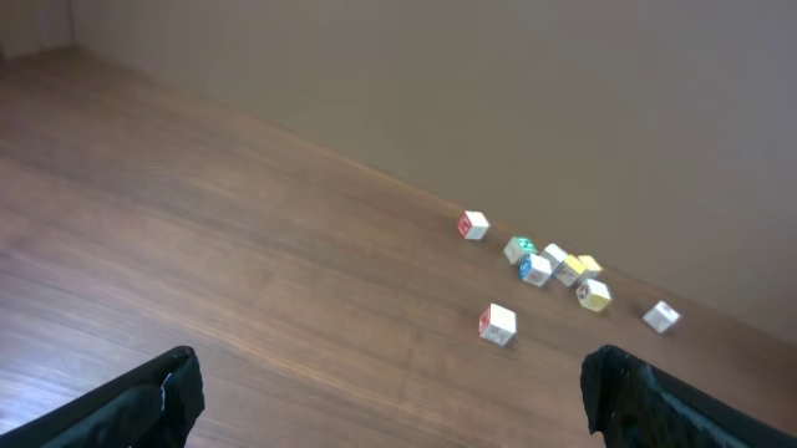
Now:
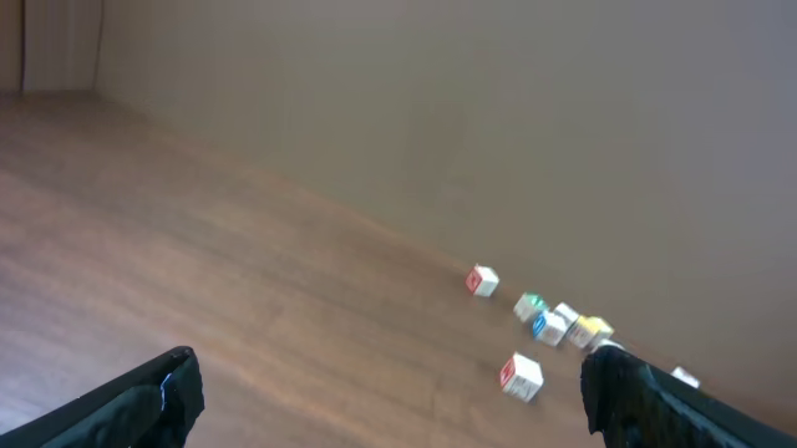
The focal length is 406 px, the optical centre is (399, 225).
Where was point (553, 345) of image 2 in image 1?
[538, 286]
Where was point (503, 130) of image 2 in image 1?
[494, 70]
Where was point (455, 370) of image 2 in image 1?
[435, 320]
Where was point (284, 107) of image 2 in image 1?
[266, 54]
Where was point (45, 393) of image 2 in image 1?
[68, 374]
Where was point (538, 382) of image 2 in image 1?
[512, 330]
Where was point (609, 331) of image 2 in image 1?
[597, 269]
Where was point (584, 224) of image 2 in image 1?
[579, 165]
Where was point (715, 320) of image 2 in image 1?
[708, 254]
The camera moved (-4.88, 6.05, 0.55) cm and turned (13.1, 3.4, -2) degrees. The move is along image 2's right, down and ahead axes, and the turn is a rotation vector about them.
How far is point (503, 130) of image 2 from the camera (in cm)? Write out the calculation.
Match in image 1: (494, 70)
Lens distortion: small
Corrected for the turn = (494, 70) rotated by (-13.1, -3.4, 2) degrees = (468, 173)
Shift in y = 173 - 130 = 43 px
Pixels from centre = 173 - 225 = -52 px
Depth = (focal length * move down - pixels from centre * move ahead) / shift = (406 * 6.05 - (-52) * 0.55) / 43 = (2456.3 - (-28.6)) / 43 = 2484.9 / 43 = 57.8 cm
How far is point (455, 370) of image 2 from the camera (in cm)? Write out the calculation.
Match in image 1: (435, 320)
Lens distortion: small
Corrected for the turn = (435, 320) rotated by (-13.1, -3.4, 2) degrees = (407, 426)
Shift in y = 426 - 370 = 56 px
Pixels from centre = 426 - 225 = 201 px
Depth = (focal length * move down - pixels from centre * move ahead) / shift = (406 * 6.05 - 201 * 0.55) / 56 = (2456.3 - 110.55) / 56 = 2345.75 / 56 = 41.9 cm
